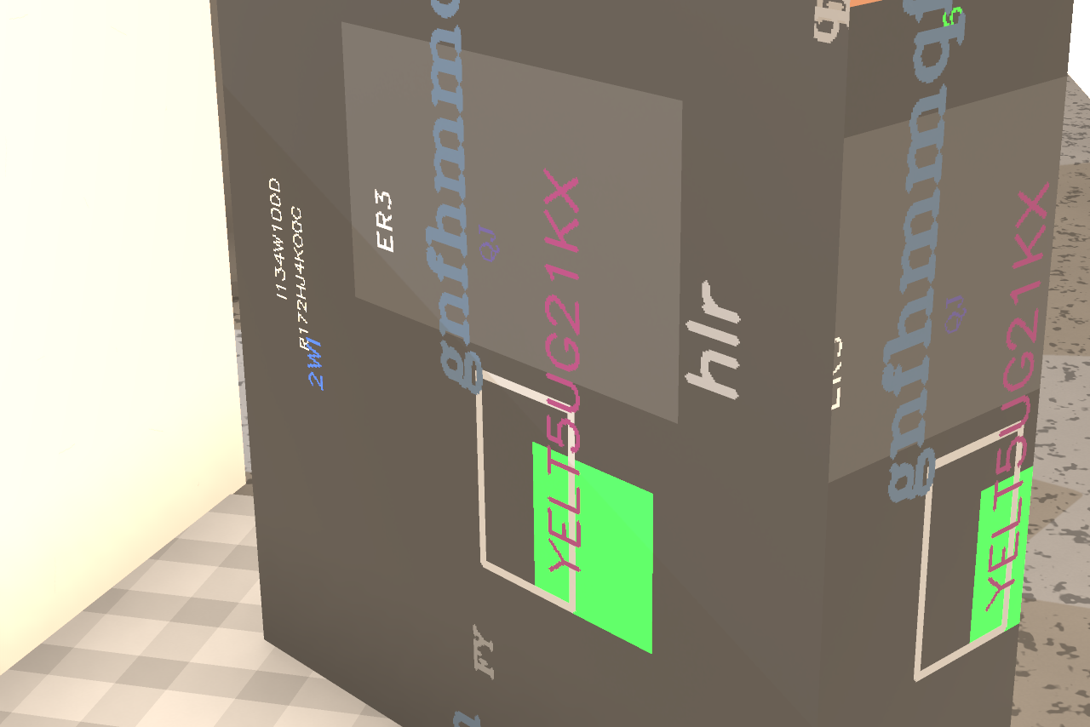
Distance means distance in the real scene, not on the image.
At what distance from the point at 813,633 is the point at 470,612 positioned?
0.098 m

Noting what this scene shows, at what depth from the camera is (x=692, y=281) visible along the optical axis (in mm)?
332

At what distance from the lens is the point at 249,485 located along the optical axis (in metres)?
0.567

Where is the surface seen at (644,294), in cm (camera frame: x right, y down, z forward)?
(1.8, -1.2, 34.2)

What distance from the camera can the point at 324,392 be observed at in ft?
1.409

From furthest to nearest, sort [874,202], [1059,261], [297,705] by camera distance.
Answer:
[1059,261]
[297,705]
[874,202]

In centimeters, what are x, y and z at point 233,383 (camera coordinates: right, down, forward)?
(-8.9, 0.6, 55.4)

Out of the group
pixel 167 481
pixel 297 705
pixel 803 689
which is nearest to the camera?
pixel 803 689

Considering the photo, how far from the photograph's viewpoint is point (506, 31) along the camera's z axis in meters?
0.352

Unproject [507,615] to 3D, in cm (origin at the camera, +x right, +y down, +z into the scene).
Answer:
(-0.8, 5.2, 39.9)

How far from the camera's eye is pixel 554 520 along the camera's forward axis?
378mm

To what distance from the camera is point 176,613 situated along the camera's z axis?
19.44 inches

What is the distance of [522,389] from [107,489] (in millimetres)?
167

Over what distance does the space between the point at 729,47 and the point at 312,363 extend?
0.152 metres

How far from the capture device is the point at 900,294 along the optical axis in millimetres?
320

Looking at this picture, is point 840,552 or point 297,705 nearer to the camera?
point 840,552

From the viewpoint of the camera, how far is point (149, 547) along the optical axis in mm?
522

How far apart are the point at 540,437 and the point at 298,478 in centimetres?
9.2

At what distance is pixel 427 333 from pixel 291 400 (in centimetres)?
5.9

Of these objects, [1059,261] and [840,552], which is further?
[1059,261]

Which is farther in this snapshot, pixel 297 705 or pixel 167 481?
pixel 167 481

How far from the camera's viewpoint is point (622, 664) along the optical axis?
1.228 feet
